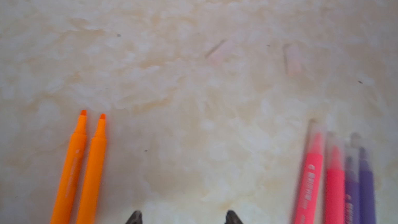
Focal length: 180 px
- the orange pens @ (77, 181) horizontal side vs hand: left
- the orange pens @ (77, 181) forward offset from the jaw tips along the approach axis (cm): 7.7
